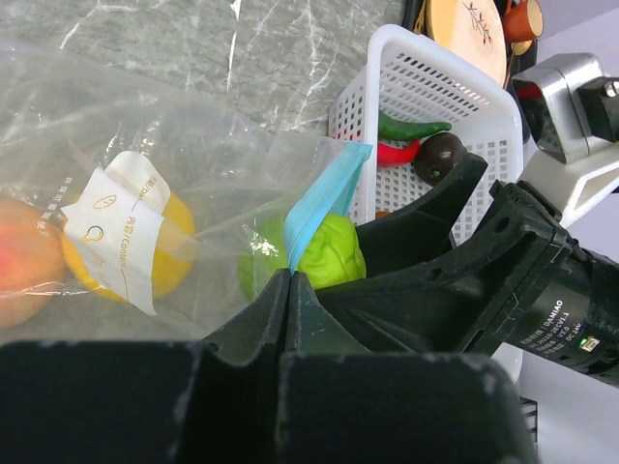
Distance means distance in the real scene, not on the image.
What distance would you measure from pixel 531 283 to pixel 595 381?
25.77 inches

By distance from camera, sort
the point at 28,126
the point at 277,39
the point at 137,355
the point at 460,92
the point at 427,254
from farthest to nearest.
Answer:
the point at 460,92
the point at 277,39
the point at 28,126
the point at 427,254
the point at 137,355

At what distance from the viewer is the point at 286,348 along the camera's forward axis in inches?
3.15

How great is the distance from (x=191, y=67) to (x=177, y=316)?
8.41 inches

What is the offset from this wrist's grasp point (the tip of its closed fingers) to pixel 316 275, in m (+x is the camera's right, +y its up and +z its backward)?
(0.010, -0.002, -0.037)

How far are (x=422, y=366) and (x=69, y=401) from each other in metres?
0.030

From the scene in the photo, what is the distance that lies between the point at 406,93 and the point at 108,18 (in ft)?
0.953

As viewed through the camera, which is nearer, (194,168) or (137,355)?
(137,355)

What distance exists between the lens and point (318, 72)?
0.412 meters

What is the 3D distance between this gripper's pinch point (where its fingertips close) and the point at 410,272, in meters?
0.053

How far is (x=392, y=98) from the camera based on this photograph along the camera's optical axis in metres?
0.418

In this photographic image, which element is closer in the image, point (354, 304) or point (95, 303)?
point (354, 304)

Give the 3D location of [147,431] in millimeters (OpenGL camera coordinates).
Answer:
(-13, -15, -29)

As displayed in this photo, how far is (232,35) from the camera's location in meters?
0.353

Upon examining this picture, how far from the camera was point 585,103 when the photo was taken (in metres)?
0.151

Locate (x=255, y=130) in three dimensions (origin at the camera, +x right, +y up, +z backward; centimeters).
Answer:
(-5.0, 9.9, -36.3)

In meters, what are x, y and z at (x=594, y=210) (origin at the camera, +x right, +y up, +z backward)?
(0.494, 0.042, -0.646)

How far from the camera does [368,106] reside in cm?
30.7

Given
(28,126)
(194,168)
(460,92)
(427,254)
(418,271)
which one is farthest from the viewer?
(460,92)

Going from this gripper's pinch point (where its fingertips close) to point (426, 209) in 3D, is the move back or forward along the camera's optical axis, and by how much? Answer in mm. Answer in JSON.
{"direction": "forward", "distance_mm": 74}

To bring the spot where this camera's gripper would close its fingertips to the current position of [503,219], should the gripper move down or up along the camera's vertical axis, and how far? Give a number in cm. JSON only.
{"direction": "up", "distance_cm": 2.3}

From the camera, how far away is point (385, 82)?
1.280 feet

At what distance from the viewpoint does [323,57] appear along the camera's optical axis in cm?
41.6

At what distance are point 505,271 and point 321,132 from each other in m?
0.300

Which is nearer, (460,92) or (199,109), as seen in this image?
(199,109)

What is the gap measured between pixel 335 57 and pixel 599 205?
53.8 centimetres

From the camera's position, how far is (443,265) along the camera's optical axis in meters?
0.158
